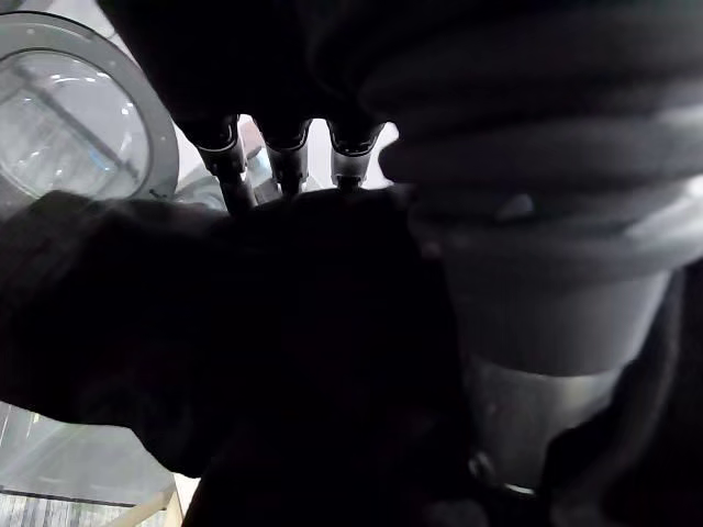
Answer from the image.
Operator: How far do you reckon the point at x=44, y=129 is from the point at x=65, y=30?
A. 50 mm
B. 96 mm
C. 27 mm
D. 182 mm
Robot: D. 182 mm
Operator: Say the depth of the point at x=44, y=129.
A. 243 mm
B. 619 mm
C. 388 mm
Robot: B. 619 mm
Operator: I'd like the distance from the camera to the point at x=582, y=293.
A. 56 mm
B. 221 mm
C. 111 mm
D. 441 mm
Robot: A. 56 mm
